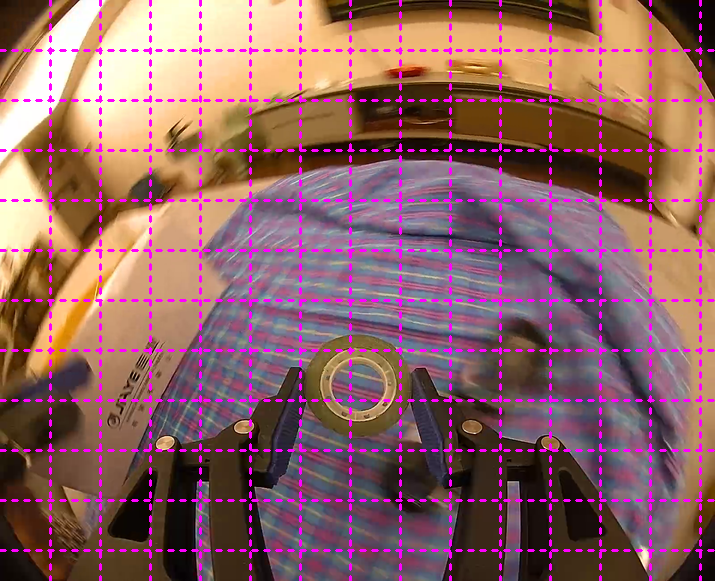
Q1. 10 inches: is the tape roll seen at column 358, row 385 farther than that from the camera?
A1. No.

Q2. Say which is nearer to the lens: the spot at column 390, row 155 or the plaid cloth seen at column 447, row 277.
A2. The plaid cloth seen at column 447, row 277.

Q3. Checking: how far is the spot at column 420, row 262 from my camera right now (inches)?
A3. ~9.7 inches.

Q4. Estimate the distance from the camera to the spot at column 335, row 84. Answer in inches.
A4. ~46.1 inches.

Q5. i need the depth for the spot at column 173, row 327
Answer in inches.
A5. ~9.2 inches.

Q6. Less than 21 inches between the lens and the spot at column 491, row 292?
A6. Yes.

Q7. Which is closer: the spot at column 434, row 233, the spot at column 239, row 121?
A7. The spot at column 434, row 233.

